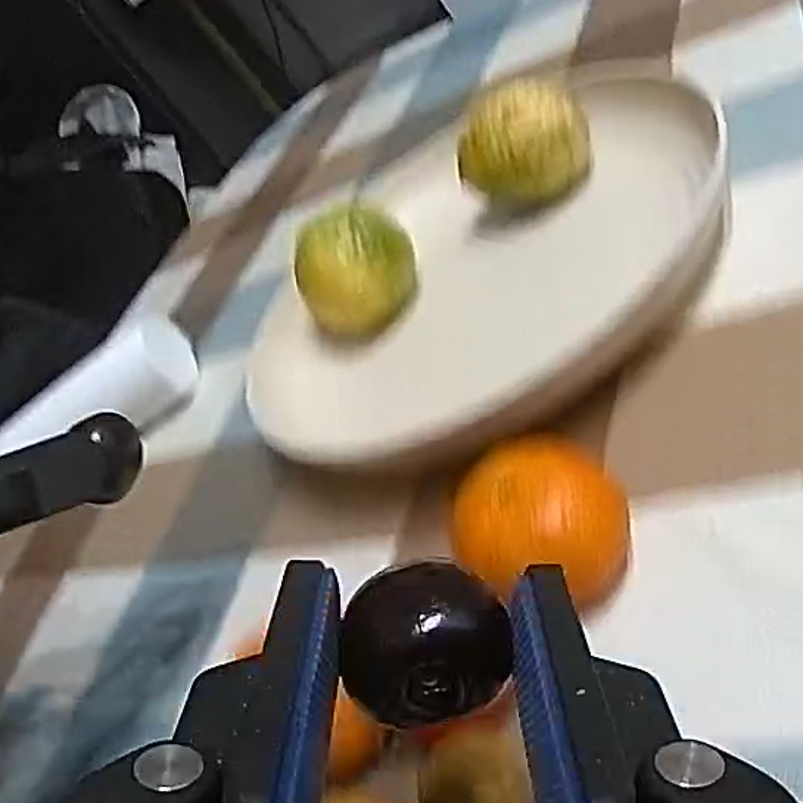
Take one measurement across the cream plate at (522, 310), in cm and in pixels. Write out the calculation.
Physical span ≈ 18.9 cm
Edge pixels: (267, 439), (718, 111)
Apparent span = √((718 - 267)² + (439 - 111)²) = 558 px
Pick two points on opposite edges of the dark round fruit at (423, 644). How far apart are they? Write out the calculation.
Physical span ≈ 2.3 cm
Edge pixels: (410, 565), (436, 720)
Apparent span = √((436 - 410)² + (720 - 565)²) = 157 px
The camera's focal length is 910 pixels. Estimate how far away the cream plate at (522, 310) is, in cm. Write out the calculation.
Distance = focal length · physical span / apparent span = 910 · 18.9 / 558 = 30.8 cm
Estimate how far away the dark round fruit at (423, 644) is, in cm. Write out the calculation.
Distance = focal length · physical span / apparent span = 910 · 2.3 / 157 = 13.3 cm
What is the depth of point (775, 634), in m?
0.169
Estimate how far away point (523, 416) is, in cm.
24.6
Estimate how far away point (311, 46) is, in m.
2.423
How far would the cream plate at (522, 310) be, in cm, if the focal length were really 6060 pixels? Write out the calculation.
Distance = focal length · physical span / apparent span = 6060 · 18.9 / 558 = 205.3 cm
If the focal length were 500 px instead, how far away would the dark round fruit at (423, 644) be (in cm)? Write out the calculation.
Distance = focal length · physical span / apparent span = 500 · 2.3 / 157 = 7.3 cm
